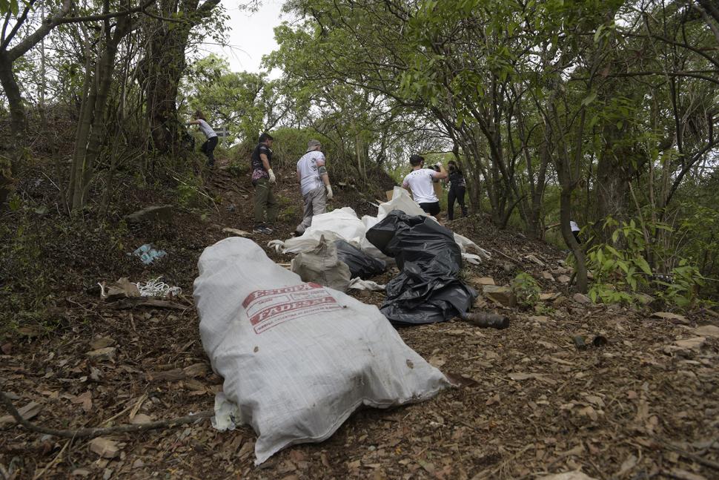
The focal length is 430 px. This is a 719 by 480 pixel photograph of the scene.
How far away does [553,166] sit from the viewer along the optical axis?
926cm

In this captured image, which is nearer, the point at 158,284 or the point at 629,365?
the point at 629,365

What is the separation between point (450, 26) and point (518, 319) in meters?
3.17

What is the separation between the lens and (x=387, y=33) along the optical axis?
601 centimetres

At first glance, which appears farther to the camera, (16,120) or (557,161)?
(557,161)

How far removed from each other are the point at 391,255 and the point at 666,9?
347cm

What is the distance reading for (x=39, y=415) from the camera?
1870 millimetres

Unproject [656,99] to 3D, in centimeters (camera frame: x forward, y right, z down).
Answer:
(482, 336, -160)

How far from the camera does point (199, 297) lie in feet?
7.60

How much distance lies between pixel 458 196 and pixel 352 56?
3946 millimetres

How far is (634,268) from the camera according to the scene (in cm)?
279

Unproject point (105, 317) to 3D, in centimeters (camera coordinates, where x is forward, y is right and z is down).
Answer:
(285, -170, 52)

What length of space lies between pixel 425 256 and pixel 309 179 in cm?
337

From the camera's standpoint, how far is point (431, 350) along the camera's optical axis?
8.13 ft

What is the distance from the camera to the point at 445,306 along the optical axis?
9.82 feet

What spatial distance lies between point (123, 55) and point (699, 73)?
569 cm

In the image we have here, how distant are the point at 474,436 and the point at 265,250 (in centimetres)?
423

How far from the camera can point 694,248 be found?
8367mm

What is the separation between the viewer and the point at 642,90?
5730mm

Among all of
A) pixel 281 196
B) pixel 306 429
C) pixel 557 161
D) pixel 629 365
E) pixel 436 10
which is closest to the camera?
pixel 306 429

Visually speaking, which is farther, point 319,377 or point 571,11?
point 571,11

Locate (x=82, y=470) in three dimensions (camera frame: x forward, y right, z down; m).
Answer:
(1.59, -1.03, 0.86)

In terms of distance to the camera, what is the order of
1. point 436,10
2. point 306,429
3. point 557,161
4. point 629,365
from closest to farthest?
1. point 306,429
2. point 629,365
3. point 436,10
4. point 557,161
